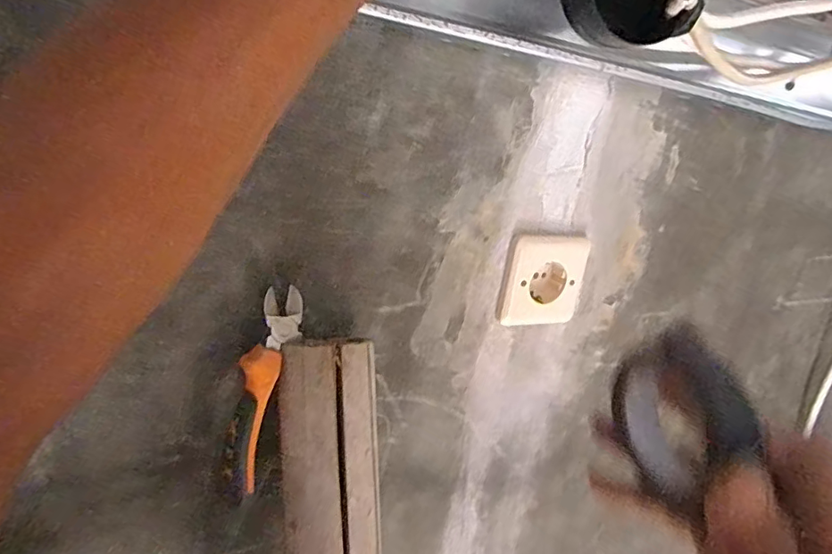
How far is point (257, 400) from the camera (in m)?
0.339
